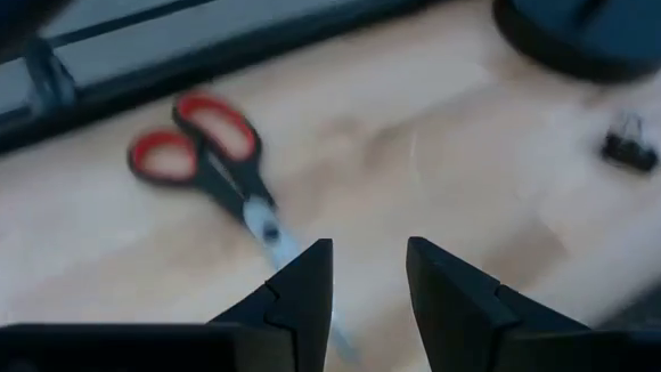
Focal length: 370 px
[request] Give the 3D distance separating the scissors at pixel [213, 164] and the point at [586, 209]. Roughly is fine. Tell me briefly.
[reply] It's about 0.23 m.
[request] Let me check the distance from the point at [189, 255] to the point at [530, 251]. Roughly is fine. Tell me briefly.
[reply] Looks like 0.19 m.
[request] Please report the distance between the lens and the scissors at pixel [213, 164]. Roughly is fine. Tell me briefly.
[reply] 0.23 m or so.
